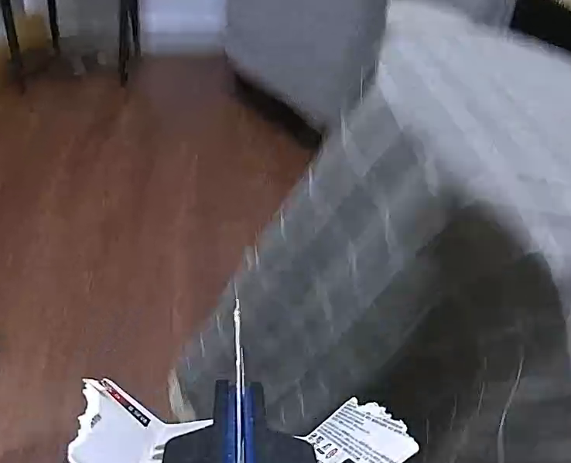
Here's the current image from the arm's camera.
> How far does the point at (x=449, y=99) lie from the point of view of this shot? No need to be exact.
Along the camera's viewing axis, the point at (x=449, y=99) is 285 mm out.
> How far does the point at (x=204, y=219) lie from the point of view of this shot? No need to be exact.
Along the camera's viewing axis, the point at (x=204, y=219) is 961 mm out.
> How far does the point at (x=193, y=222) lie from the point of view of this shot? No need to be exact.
Along the camera's viewing axis, the point at (x=193, y=222) is 952 mm out.
